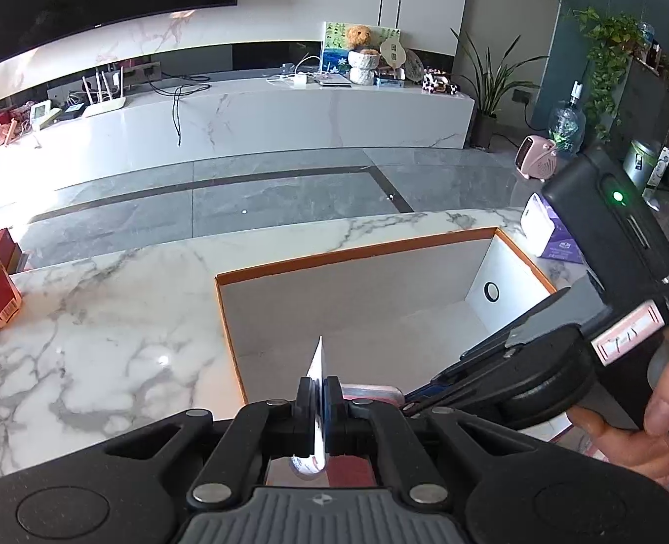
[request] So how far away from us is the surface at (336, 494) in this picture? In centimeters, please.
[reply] Approx. 5.7 cm.
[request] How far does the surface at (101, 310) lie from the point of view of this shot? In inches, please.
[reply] Approx. 14.1 in.
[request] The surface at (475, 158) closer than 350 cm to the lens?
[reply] Yes.
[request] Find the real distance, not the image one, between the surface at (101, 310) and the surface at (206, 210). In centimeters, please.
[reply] Approx. 87.0 cm.
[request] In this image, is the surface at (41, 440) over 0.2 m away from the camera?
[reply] Yes.
